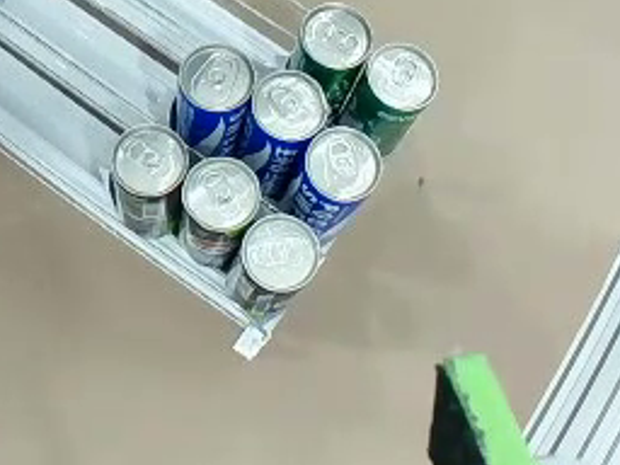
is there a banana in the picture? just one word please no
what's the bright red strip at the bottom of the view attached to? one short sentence the strip is bright green, not red, and it's attached to a black piece.
How far into the scene is the rack at pixel (61, 37), counting from the camera? In millimeters, please. Answer in JSON. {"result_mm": 702}
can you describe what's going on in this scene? a group of drink cans stands upright at the end of a pale, slatted rack, seen from above, with blue cans in the middle, dark green ones on one side and greyish ones on the other. the floor below is a plain beige-brown. a green and black piece pokes in from the bottom, and part of another slatted surface shows at the right edge.
Taking depth into account, what's the distance between the rack at pixel (61, 37) and the surface at (403, 105)? In millimeters, please. Answer in JSON. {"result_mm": 305}
